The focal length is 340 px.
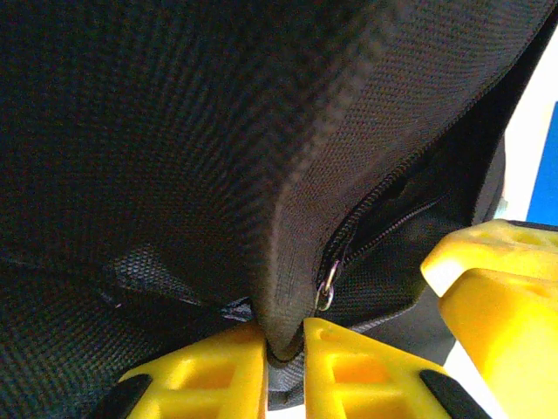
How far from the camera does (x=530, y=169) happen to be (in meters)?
0.582

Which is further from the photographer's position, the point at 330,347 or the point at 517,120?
the point at 517,120

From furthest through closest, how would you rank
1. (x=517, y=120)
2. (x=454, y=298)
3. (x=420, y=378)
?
(x=517, y=120) → (x=454, y=298) → (x=420, y=378)

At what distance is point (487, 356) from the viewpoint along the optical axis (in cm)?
7.8

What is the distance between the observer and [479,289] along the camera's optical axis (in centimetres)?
8.2

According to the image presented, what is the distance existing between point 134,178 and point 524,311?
0.294ft

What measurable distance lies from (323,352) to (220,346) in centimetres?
2.3

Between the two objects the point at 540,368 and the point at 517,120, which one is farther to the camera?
the point at 517,120

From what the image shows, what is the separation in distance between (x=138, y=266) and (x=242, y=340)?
32 mm

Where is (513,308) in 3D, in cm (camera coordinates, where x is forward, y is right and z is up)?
(7.5, 5.1, -2.2)

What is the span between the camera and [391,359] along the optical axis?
6.9cm

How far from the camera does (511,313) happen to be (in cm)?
7.5

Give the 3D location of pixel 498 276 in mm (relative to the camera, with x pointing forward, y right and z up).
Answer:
(81, 52, -16)

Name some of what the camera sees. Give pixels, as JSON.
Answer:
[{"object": "zip track", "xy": [384, 233]}, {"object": "small metal zip pull ring", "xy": [327, 292]}]

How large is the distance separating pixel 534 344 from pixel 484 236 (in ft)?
0.125

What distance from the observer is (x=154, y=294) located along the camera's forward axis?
0.291 feet

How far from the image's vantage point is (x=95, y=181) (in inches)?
2.93

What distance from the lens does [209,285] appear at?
92 mm
